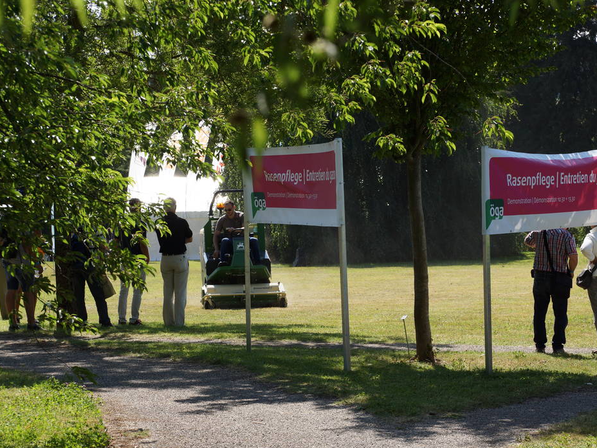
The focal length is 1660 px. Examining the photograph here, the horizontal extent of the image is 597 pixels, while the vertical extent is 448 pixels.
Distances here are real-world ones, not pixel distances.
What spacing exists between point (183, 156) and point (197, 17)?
85.4 inches

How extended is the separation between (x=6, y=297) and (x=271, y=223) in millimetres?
8203

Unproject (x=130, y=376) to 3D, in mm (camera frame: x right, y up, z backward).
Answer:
(-1706, -1549, -16876)

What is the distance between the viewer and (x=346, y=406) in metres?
13.8

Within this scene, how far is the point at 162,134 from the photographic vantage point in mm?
14250

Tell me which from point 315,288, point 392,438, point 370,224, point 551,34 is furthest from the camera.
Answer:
point 370,224

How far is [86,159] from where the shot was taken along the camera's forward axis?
1157 centimetres

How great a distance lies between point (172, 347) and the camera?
822 inches

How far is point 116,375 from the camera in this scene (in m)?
17.0

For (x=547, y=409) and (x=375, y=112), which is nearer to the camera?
(x=547, y=409)

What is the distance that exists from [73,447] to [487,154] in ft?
22.0

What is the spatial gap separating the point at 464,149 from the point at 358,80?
60.0 meters

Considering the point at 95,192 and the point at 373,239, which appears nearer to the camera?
the point at 95,192

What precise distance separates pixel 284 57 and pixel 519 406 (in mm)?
10703

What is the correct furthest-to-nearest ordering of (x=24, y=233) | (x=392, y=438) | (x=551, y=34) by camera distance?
(x=551, y=34) > (x=392, y=438) > (x=24, y=233)

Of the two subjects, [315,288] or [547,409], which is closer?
[547,409]

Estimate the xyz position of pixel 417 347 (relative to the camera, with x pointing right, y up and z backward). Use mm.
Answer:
(1337, -1388, -18749)

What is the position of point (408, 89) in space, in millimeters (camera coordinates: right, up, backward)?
(1171, 1430, -17656)

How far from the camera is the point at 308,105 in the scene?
3881 millimetres

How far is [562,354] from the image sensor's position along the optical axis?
2006 cm

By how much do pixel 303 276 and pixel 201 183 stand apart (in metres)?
18.9

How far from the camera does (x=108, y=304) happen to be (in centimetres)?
3816

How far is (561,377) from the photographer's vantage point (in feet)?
53.2
